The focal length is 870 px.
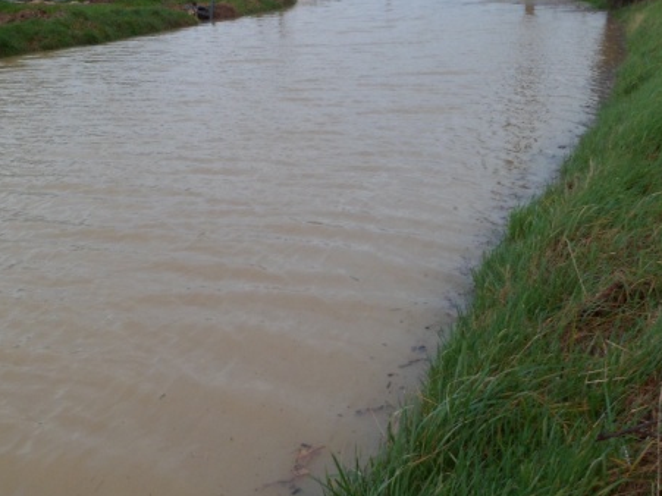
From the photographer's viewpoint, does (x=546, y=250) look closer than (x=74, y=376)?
No

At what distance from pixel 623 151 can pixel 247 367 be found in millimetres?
3187

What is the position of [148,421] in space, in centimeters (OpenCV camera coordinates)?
(-67, 64, 317)

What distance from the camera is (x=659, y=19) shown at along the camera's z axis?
14481mm

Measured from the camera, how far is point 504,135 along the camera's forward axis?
810 centimetres

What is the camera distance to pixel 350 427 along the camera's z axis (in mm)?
3171

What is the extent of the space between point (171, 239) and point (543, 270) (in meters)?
2.23

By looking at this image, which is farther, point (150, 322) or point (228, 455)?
point (150, 322)

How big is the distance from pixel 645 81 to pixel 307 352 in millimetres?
6660

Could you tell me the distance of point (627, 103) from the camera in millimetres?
8005

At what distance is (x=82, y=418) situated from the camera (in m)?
3.17

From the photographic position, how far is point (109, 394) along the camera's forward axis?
3.36 metres

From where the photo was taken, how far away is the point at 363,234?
17.0ft

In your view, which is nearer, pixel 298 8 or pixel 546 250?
pixel 546 250

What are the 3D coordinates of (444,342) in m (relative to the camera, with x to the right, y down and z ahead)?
(0.47, 0.39, 3.70)

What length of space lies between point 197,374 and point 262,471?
2.37 feet

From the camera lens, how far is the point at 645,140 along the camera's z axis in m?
5.72

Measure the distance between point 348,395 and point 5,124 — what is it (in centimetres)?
683

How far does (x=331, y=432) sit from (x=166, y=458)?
0.60 meters

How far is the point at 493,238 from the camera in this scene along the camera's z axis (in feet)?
17.2

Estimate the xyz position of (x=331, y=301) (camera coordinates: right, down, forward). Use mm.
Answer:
(-4, 258, 4220)

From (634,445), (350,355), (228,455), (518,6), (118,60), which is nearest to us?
(634,445)

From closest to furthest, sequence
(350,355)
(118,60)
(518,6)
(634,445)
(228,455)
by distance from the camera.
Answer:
1. (634,445)
2. (228,455)
3. (350,355)
4. (118,60)
5. (518,6)
